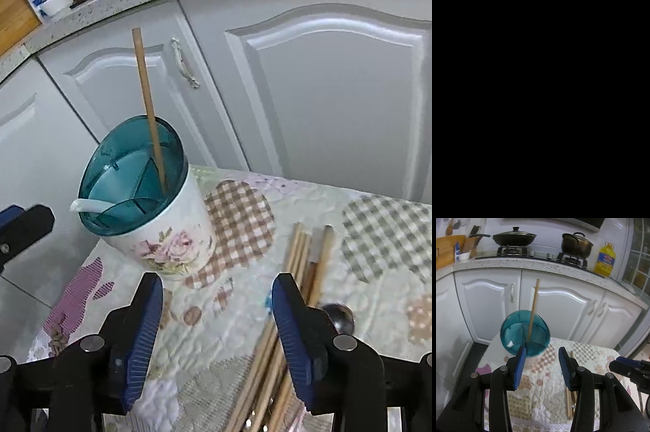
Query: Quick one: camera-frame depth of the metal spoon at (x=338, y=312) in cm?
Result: 25cm
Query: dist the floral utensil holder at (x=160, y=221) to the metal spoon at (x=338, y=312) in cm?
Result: 17cm
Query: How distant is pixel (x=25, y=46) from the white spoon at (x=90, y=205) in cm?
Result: 59cm
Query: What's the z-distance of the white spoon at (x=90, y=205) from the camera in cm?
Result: 29cm
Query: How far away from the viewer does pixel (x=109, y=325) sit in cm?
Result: 9cm
